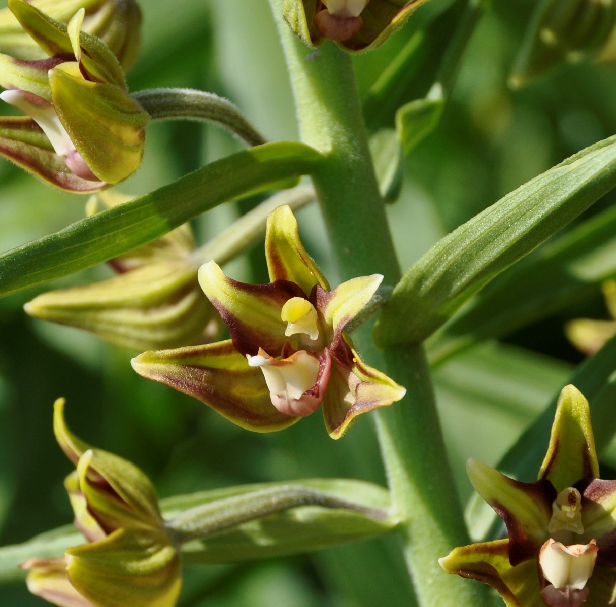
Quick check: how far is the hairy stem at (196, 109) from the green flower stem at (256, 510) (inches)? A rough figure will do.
Roughly 2 in

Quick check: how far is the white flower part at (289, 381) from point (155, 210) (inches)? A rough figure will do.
Roughly 1 in

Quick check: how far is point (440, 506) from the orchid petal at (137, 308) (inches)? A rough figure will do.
Roughly 2 in

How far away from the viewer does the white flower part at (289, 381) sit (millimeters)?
Roughly 141 mm

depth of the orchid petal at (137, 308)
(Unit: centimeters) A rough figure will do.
Roughly 18 cm

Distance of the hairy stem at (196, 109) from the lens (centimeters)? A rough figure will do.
Roughly 16 cm

